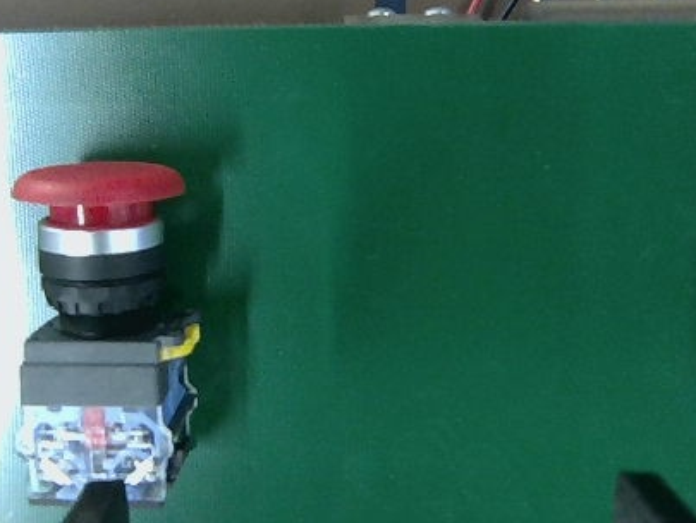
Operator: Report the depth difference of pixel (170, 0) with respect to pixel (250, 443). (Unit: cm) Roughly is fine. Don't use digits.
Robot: five centimetres
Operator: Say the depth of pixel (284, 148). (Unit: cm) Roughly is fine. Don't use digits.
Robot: twenty centimetres
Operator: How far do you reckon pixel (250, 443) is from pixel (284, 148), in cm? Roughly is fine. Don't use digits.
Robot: eight centimetres
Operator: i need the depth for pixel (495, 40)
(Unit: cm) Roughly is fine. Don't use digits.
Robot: twenty centimetres
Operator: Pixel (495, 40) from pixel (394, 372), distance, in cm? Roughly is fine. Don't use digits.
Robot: nine centimetres
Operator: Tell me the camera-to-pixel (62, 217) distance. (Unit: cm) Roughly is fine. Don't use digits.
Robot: eighteen centimetres
